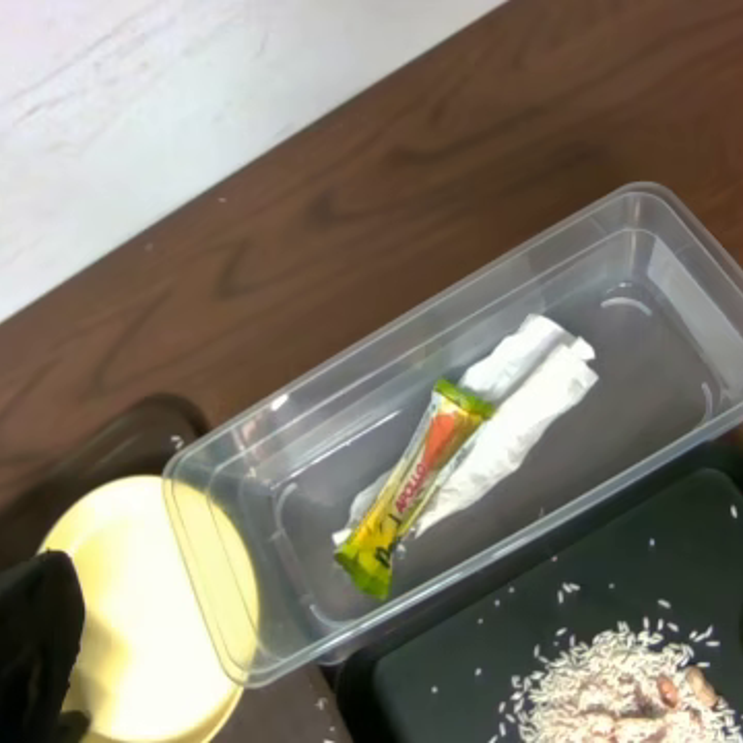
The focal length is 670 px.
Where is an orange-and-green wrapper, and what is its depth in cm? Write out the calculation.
Location: (457, 413)
Opposite edges: (356, 584), (465, 392)
Apparent size = √((465 - 356)² + (584 - 392)²) = 221 px
Physical size ≈ 13.4 cm
Depth = focal length × physical size / apparent size = 670 × 13.4 / 221 = 40.6 cm
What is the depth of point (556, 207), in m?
0.473
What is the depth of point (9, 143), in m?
0.445
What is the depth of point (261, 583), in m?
0.399
